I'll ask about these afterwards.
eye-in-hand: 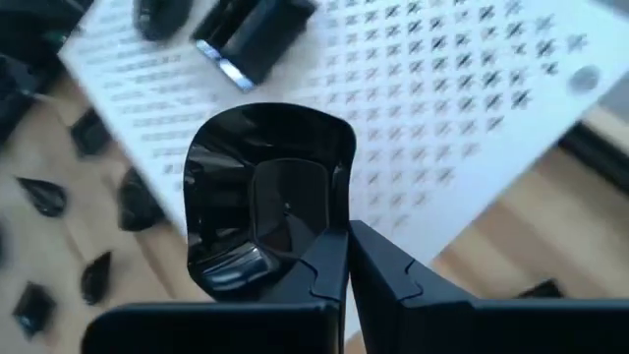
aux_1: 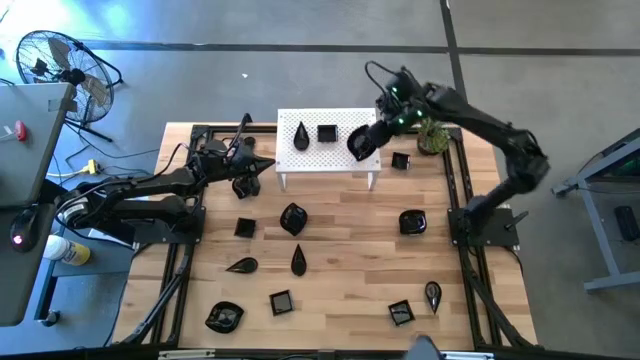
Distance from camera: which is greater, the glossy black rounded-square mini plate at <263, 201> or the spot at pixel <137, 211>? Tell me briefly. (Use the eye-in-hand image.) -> the spot at pixel <137, 211>
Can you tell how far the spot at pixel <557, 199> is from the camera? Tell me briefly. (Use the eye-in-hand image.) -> I'd say 261mm.
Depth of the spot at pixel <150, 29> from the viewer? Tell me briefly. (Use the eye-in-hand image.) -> I'd estimate 220mm.
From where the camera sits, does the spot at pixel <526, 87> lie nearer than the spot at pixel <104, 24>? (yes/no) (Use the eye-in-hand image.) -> yes
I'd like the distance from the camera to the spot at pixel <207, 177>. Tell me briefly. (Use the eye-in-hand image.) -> The camera is 121mm from the spot at pixel <207, 177>.
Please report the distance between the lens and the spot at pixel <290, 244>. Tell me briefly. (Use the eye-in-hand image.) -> I'd estimate 118mm.
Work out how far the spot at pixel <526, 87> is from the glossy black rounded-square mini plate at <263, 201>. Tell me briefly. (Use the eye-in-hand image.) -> 125mm
